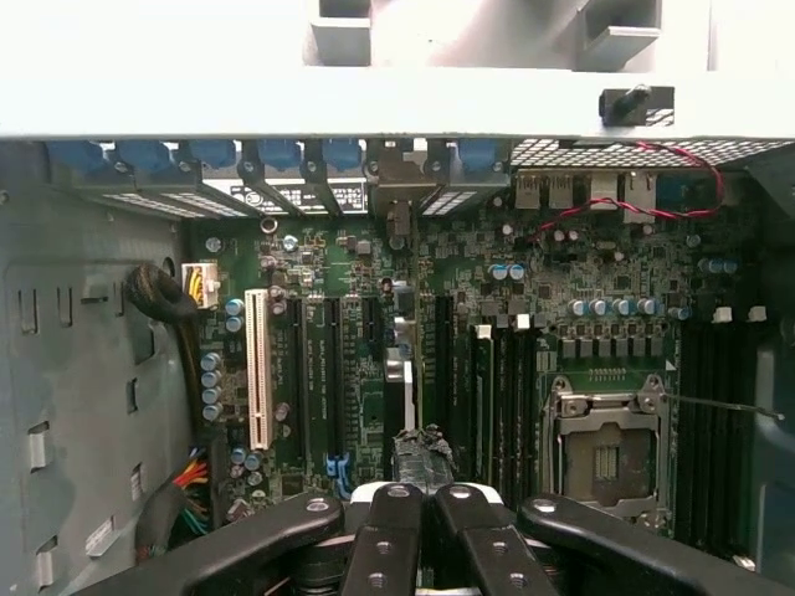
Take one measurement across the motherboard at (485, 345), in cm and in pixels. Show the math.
True span ~ 27.5 cm
Opposite edges: (201, 328), (681, 357)
Span in pixels = sqrt((681 - 201)**2 + (357 - 328)**2) = 481 px
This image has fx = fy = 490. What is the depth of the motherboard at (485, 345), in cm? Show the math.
Depth = focal length * true span / span in pixels = 490 * 27.5 / 481 = 28.0 cm
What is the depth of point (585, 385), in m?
0.28
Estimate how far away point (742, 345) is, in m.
0.28
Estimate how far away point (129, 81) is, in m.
0.12
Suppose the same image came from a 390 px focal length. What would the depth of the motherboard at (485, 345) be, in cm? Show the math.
Depth = focal length * true span / span in pixels = 390 * 27.5 / 481 = 22.3 cm
